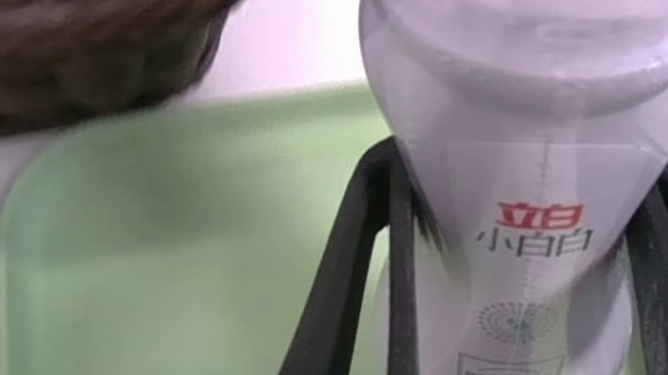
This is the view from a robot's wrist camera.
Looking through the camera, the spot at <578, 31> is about 10.7 centimeters away.
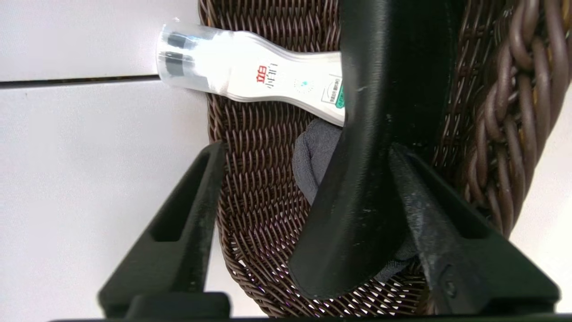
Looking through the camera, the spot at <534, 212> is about 16.9 centimeters away.
